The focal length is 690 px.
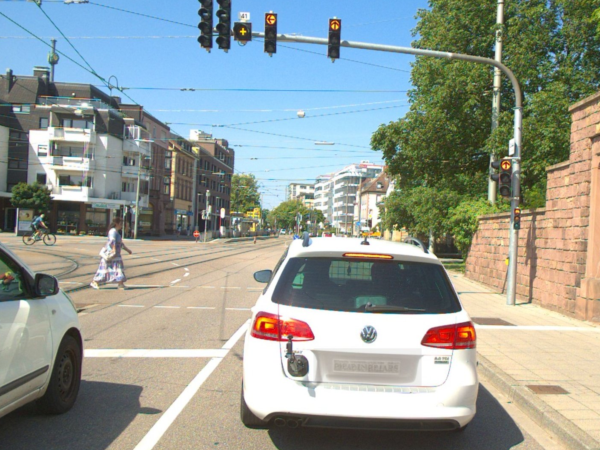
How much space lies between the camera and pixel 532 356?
26.8ft

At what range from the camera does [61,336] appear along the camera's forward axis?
17.9ft

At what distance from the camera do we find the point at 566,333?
10296 mm

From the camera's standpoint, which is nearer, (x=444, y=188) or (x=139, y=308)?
(x=139, y=308)

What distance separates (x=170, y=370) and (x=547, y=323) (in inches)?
272

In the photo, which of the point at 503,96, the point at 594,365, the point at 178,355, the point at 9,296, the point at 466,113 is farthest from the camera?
the point at 503,96

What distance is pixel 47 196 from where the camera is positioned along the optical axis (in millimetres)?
67815

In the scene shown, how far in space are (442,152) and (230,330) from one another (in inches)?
718

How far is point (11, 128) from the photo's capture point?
72834mm

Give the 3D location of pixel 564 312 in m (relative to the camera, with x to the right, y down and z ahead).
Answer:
(5.22, 1.65, 13.26)

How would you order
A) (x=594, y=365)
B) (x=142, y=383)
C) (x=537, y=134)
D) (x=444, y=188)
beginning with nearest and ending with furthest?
(x=142, y=383), (x=594, y=365), (x=537, y=134), (x=444, y=188)

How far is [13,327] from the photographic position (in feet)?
15.4

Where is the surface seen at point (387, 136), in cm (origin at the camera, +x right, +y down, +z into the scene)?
(367, -354, 2866)

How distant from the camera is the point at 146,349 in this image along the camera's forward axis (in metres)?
8.59

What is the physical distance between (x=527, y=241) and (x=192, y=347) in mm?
10285

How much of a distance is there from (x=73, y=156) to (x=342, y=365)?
239ft

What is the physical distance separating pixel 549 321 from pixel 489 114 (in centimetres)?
1720

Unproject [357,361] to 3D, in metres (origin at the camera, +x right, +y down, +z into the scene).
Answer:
(0.38, 0.87, 4.55)

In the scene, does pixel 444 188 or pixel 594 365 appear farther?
pixel 444 188

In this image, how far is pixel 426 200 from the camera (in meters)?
41.5

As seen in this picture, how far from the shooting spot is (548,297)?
47.6ft

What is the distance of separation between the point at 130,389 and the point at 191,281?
43.7 feet

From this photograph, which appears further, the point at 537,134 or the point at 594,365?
the point at 537,134
